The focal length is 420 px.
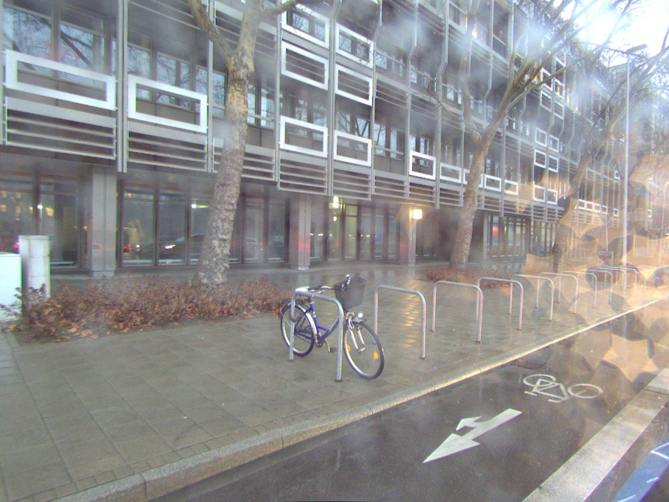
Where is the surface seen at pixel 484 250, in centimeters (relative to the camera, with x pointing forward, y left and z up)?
(2694, -971, 2)

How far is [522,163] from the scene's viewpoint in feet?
102

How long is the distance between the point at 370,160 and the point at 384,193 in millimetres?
1580

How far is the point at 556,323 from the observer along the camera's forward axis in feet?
27.0

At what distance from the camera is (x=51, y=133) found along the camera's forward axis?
34.8 ft

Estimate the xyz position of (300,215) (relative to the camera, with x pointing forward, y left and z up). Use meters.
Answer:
(16.89, 1.37, 1.40)

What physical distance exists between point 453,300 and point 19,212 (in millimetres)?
13238

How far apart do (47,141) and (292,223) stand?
8859 millimetres

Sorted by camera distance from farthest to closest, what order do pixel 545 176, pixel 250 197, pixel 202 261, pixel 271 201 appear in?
pixel 545 176 → pixel 271 201 → pixel 250 197 → pixel 202 261

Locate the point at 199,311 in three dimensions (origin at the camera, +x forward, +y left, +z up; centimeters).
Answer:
(709, 231, -100)

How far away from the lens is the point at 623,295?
1283 cm

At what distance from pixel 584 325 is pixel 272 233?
17.6m

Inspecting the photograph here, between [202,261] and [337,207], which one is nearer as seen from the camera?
[202,261]

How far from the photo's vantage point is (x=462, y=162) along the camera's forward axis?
2280 cm

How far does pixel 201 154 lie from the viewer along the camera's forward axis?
44.0 feet

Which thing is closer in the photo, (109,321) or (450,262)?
(109,321)

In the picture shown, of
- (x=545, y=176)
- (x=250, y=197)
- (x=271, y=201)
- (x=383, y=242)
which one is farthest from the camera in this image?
(x=545, y=176)

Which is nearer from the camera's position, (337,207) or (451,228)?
(337,207)

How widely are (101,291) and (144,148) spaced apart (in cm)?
566

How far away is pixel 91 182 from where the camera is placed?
38.9 ft

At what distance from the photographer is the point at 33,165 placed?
12099mm

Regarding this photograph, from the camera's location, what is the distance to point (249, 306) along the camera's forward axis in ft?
25.7

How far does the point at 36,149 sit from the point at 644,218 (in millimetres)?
56876
